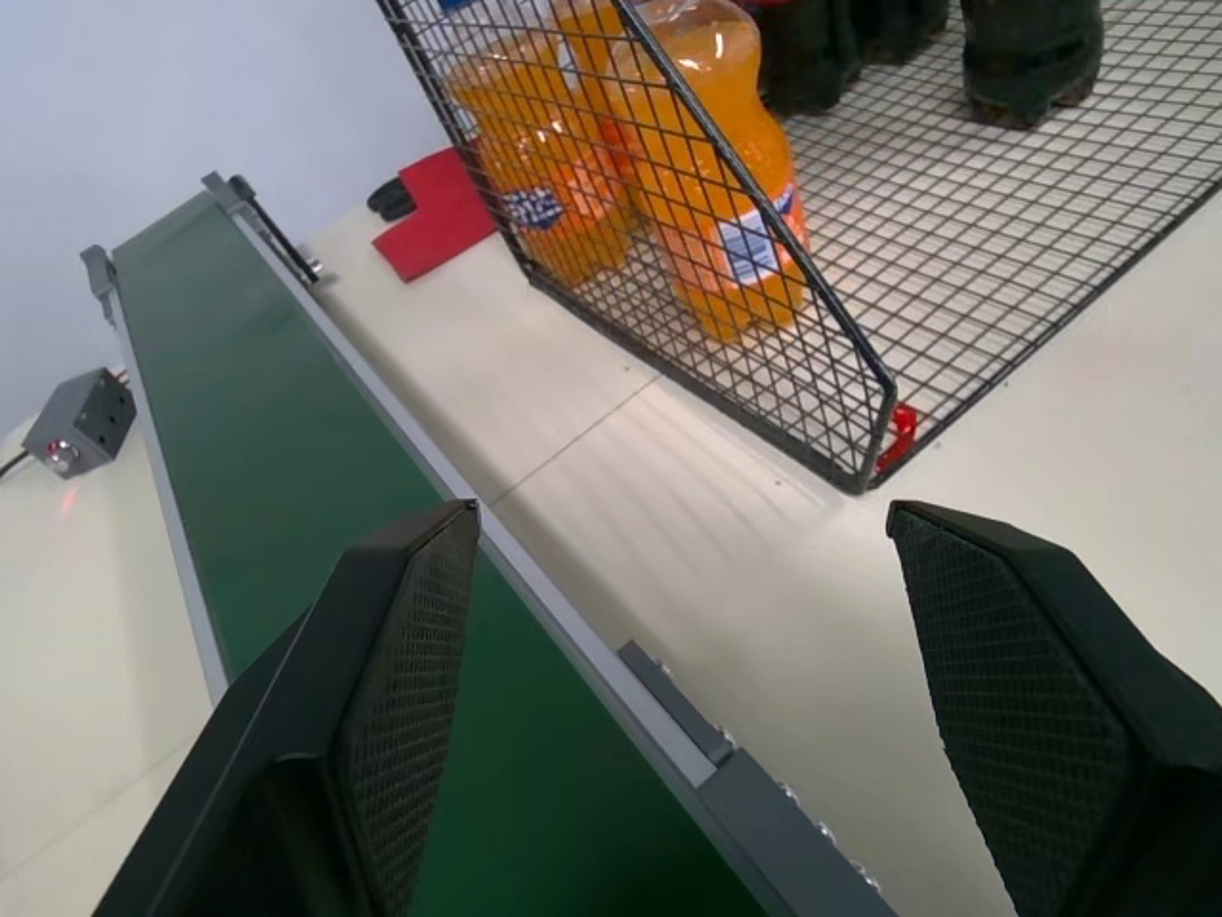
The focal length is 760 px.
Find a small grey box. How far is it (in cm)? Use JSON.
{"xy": [75, 419], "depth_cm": 48.0}
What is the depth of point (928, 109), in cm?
40.6
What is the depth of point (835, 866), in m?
0.127
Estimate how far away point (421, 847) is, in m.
0.077
